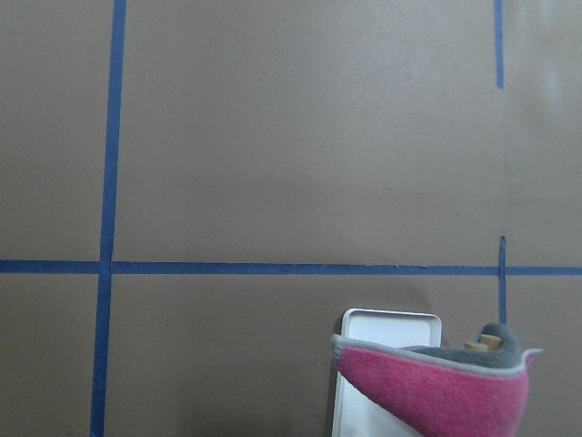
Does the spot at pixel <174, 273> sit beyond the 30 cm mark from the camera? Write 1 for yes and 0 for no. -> 1
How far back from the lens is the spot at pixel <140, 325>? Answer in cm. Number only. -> 34.7
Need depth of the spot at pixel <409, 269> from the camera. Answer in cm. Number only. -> 43.1
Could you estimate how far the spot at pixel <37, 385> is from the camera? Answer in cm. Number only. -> 32.0
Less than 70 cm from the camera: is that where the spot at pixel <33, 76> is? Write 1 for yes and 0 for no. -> 1
